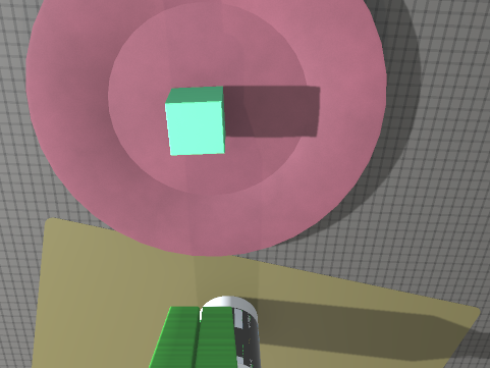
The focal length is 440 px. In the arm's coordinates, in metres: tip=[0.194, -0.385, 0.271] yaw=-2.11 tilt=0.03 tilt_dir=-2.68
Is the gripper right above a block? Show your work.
Block: at (196, 120)
Where the gripper would land: (223, 71)
Error right in the image ≈ -0.019 m
Error up in the image ≈ -0.024 m
Image right, in the arm's axes = (cos(yaw), sin(yaw)) = (cos(-2.11), sin(-2.11)) = (-0.513, -0.858)
Image up, in the arm's axes = (-sin(yaw), cos(yaw)) = (0.858, -0.513)
Move = error right × image right + error up × image up = -0.019 × (-0.513, -0.858) + (-0.024) × (0.858, -0.513) = (-0.011, 0.029) m
New position = tip + move = (0.194, -0.385) + (-0.011, 0.029) = (0.183, -0.356) m
Length of the move = √((-0.011)² + 0.029²) = 0.031 m
Lined up (within 0.02 m)? 0.031 ≥ 0.02, so no
